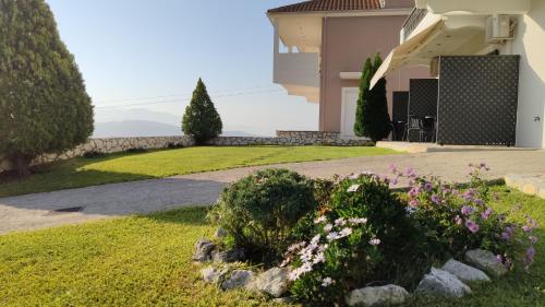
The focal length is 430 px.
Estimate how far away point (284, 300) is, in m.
4.242
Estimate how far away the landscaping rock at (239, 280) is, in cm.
471.9
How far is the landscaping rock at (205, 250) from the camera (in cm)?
555.9
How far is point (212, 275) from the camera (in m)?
4.875
